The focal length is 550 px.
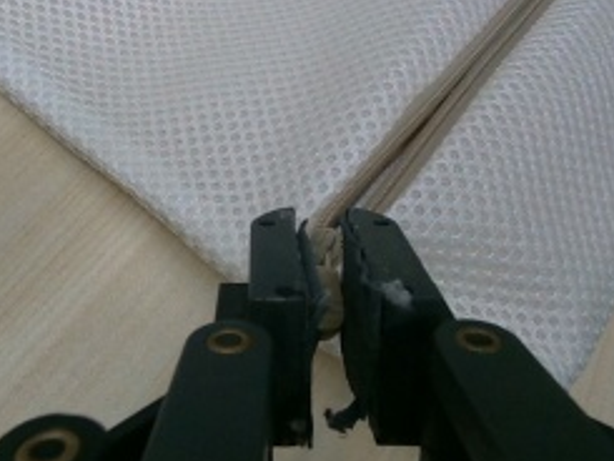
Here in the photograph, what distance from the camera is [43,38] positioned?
0.17m

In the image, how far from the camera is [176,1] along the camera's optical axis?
0.18 meters

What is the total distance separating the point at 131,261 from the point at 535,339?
0.11m

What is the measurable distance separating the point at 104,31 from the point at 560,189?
150 millimetres

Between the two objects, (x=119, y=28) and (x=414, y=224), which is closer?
(x=414, y=224)

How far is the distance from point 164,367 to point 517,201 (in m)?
0.10

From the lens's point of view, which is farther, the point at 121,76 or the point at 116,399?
the point at 121,76

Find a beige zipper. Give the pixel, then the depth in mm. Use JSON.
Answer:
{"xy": [482, 66], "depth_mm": 175}

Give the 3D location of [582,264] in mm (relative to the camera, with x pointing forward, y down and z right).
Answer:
(155, 9, 76)

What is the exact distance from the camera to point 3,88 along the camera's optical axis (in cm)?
15.8

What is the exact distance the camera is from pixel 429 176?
15.0 centimetres

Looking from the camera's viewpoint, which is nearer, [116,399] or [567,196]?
[116,399]

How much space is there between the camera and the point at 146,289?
14.4 centimetres

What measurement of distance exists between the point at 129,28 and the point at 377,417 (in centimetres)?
15.1

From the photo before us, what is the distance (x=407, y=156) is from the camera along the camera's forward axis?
0.16 metres

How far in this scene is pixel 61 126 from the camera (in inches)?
6.08

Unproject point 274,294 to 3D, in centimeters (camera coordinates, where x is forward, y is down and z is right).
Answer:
(7.9, 0.9, -0.5)

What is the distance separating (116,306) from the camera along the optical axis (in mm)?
140
